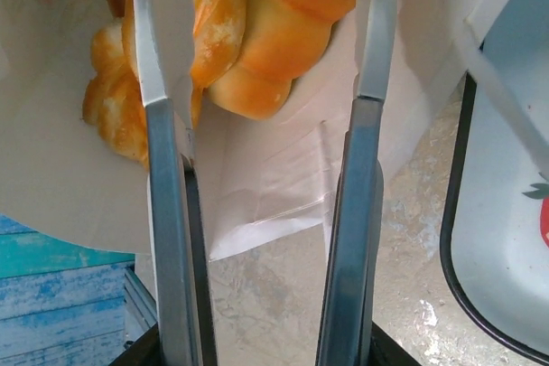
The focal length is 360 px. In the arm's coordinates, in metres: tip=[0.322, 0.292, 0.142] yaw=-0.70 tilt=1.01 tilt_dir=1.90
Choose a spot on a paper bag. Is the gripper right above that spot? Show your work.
Paper bag: pixel (44, 170)
Spot straight below the gripper: (469, 274)
Offset right in the image ≈ -0.135 m
Offset up in the image ≈ 0.053 m
Image right, in the arm's axes = (cos(yaw), sin(yaw)) = (cos(-0.70), sin(-0.70)) = (0.765, -0.644)
Image up, in the arm's axes = (-sin(yaw), cos(yaw)) = (0.644, 0.765)
Move = offset right × image right + offset up × image up = -0.135 × (0.765, -0.644) + 0.053 × (0.644, 0.765) = (-0.069, 0.127) m
New position = tip + move = (0.322, 0.292) + (-0.069, 0.127) = (0.253, 0.419) m
Length of the move = √((-0.069)² + 0.127²) = 0.145 m
Lined up (within 0.02 m)? 0.145 ≥ 0.02, so no
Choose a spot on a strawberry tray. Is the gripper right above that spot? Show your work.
Strawberry tray: pixel (496, 218)
Spot straight below the gripper: (469, 274)
Offset right in the image ≈ 0.008 m
Offset up in the image ≈ 0.026 m
Image right, in the arm's axes = (cos(yaw), sin(yaw)) = (cos(-0.70), sin(-0.70)) = (0.765, -0.644)
Image up, in the arm's axes = (-sin(yaw), cos(yaw)) = (0.644, 0.765)
Move = offset right × image right + offset up × image up = 0.008 × (0.765, -0.644) + 0.026 × (0.644, 0.765) = (0.023, 0.015) m
New position = tip + move = (0.322, 0.292) + (0.023, 0.015) = (0.345, 0.307) m
Length of the move = √(0.023² + 0.015²) = 0.027 m
Lined up (within 0.02 m)? 0.027 ≥ 0.02, so no
